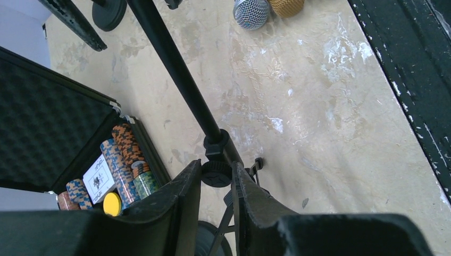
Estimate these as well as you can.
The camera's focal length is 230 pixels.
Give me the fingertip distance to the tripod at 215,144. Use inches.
0.6 in
